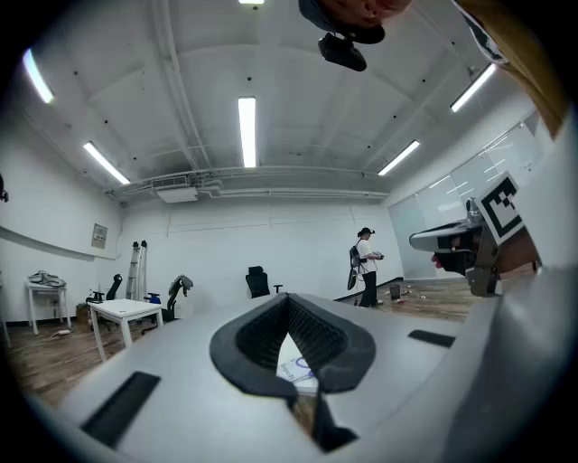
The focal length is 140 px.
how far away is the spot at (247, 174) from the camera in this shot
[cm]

about 286.9 cm

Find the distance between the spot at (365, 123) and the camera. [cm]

about 242.9 cm

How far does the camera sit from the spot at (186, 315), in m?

about 2.260 m

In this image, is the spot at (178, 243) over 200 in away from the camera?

nope

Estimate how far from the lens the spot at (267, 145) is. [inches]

about 108.4 in

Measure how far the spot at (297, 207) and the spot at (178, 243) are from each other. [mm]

about 3084 mm

